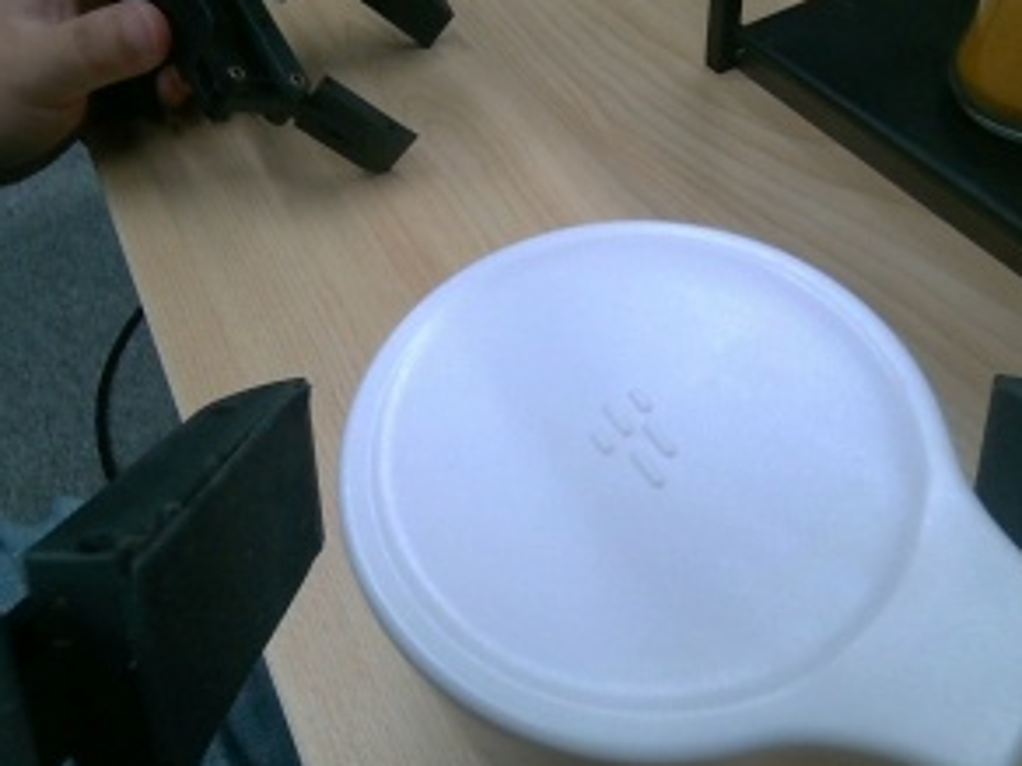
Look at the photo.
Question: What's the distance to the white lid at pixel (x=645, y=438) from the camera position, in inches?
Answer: 2.9 in

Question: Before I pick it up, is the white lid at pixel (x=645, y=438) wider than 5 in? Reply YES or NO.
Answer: NO

